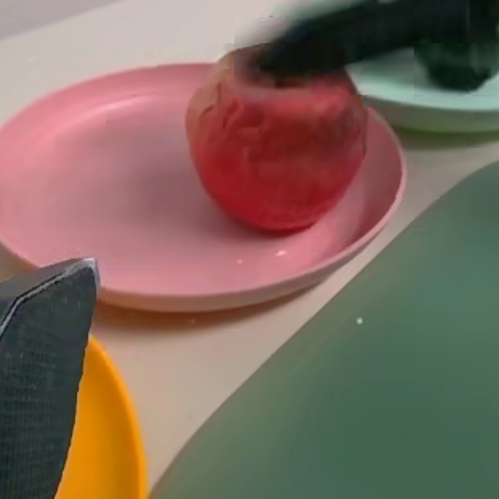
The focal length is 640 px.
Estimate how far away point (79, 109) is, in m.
0.341
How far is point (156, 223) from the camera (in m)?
0.279
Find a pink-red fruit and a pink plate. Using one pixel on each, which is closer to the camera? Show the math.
Pink-red fruit: pixel (276, 143), depth: about 23.6 cm
Pink plate: pixel (82, 183), depth: about 30.2 cm
Comparison: 23.6 < 30.2
Closer: pink-red fruit
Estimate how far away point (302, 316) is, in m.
0.241
